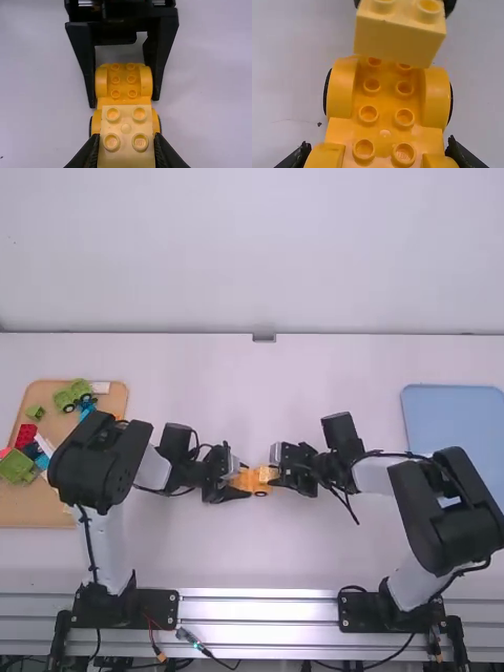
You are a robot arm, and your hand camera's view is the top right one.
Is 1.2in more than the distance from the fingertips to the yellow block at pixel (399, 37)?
no
